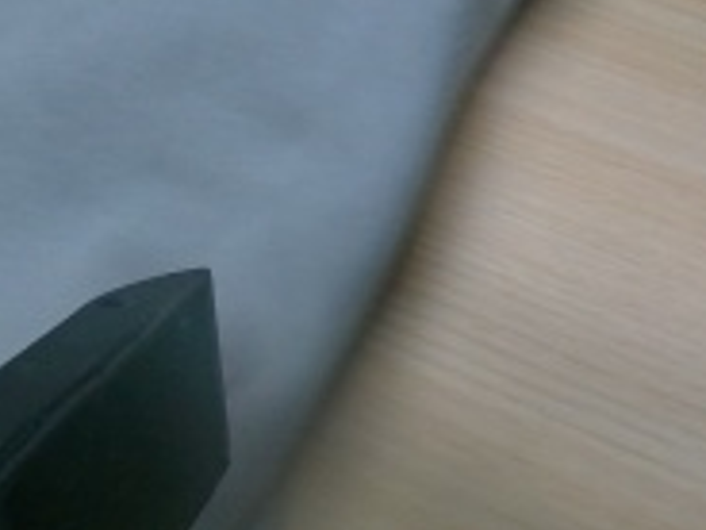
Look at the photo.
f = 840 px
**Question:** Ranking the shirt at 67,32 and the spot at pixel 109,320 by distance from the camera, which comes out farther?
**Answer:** the shirt at 67,32

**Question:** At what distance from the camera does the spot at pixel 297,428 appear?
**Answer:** 12.7 cm

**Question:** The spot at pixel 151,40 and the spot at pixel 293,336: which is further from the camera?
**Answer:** the spot at pixel 151,40

